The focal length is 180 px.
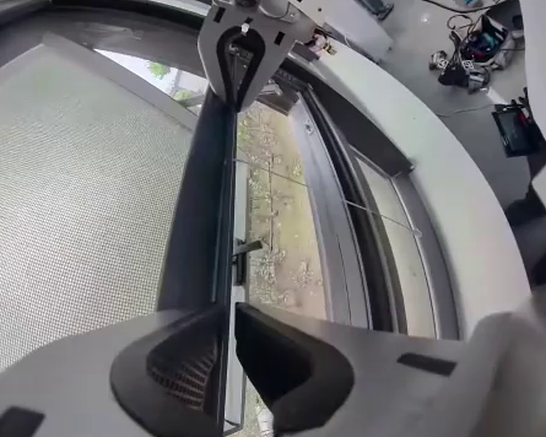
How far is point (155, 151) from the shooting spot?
0.39 metres

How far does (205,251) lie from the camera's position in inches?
4.32

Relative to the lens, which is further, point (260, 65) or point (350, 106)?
point (350, 106)

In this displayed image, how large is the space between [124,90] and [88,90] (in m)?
0.11

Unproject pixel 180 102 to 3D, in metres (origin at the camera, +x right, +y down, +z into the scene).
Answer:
(-0.256, -0.349, 0.445)

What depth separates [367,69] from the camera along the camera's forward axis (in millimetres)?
1152

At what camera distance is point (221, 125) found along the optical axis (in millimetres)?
158

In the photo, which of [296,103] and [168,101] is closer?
[168,101]

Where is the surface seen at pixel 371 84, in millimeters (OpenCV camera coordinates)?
(733, -916, 1113)

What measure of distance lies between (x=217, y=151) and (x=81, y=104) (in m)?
0.44

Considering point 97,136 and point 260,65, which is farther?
point 97,136

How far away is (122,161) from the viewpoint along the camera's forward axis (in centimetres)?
30.3

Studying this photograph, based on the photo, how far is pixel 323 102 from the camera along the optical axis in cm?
53.9

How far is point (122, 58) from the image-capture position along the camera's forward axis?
0.29m

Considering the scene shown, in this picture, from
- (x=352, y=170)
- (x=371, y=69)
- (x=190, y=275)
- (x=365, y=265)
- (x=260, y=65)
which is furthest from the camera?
(x=371, y=69)

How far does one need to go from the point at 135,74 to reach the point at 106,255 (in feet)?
1.58

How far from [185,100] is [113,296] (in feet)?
1.78

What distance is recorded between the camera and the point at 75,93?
0.22m

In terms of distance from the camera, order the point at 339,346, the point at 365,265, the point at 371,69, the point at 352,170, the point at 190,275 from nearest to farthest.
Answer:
the point at 339,346
the point at 190,275
the point at 365,265
the point at 352,170
the point at 371,69

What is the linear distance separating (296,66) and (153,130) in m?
0.43

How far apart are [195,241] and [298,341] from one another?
0.08 m

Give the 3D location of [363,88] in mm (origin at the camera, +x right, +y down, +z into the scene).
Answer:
(692, -904, 1160)

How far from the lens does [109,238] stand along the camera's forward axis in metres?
0.25
